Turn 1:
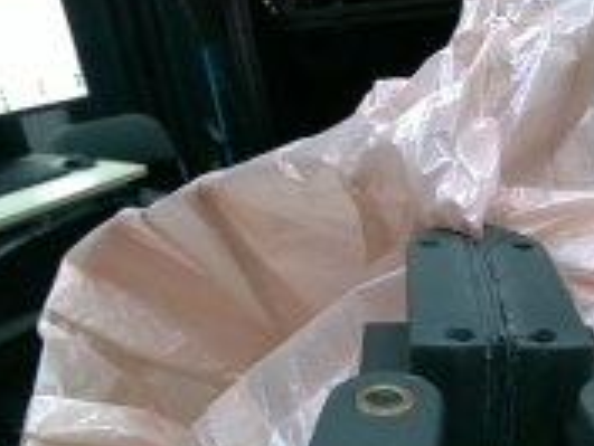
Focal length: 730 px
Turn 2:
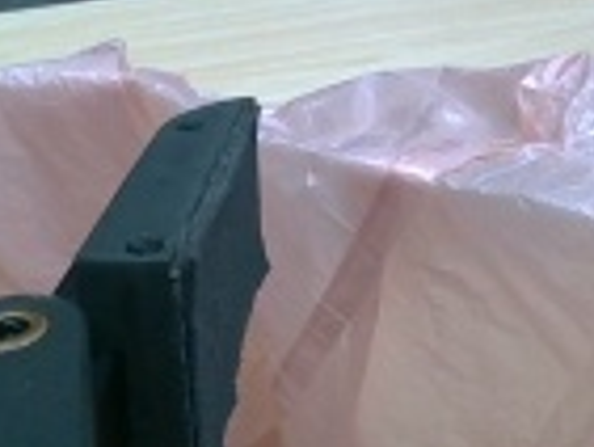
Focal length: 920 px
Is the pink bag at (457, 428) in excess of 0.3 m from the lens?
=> no
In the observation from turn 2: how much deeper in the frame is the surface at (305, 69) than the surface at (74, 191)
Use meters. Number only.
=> 0.31
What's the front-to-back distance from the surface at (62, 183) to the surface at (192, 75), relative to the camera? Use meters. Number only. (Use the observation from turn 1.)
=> 0.82
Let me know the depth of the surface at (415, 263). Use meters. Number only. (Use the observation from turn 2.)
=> 0.17
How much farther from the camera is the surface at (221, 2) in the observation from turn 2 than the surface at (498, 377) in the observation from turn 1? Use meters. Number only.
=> 0.48
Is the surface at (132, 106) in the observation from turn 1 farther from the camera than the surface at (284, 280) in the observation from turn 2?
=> yes
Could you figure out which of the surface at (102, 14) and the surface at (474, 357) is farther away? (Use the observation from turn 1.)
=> surface at (102, 14)
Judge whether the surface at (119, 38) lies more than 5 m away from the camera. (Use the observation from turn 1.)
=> no
